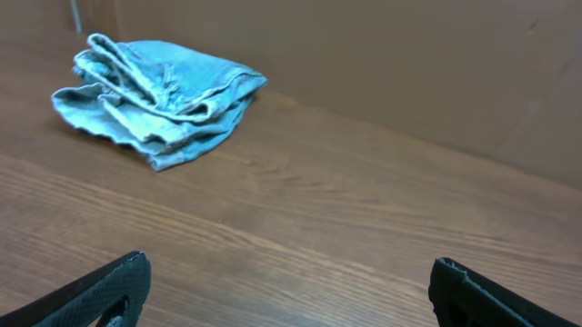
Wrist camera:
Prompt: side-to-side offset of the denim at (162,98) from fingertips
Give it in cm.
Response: left: 18.4 centimeters

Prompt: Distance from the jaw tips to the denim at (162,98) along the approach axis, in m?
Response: 0.342 meters

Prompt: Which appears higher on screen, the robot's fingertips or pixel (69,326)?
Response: the robot's fingertips

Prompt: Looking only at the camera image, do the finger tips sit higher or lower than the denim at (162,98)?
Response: lower

